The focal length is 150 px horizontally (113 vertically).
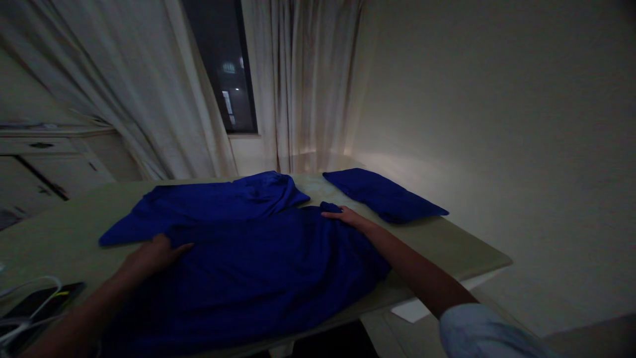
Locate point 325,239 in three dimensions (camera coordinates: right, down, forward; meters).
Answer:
(0.033, 0.231, 0.416)

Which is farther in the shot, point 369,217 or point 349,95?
point 349,95

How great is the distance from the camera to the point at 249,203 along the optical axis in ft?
1.892

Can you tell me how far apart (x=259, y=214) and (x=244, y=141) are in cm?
123.5

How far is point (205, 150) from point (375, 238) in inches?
60.48

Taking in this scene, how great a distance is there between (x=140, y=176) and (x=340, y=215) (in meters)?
1.727

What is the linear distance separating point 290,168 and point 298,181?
2.636 feet

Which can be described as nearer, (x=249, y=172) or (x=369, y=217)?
(x=369, y=217)

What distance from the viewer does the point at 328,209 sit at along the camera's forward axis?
20.40 inches

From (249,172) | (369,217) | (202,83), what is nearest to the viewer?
(369,217)

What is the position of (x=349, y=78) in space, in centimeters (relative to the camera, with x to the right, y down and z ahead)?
(30.8, -109.9, 133.7)

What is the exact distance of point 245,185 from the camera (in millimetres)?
705

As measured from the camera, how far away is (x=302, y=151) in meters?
1.691

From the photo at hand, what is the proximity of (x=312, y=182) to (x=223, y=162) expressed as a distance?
108.2cm

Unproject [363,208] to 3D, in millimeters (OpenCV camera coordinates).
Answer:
(205, 189, 634)

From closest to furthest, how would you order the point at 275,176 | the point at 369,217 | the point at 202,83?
the point at 369,217 < the point at 275,176 < the point at 202,83

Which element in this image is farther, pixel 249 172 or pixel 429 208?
pixel 249 172

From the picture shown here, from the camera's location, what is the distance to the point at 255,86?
3.917 ft

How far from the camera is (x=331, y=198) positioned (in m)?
0.694

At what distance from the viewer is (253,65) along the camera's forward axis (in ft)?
3.626

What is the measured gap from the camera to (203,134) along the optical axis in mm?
1261

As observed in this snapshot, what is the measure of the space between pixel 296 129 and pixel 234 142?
2.085 feet

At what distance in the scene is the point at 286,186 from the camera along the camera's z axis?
26.93 inches
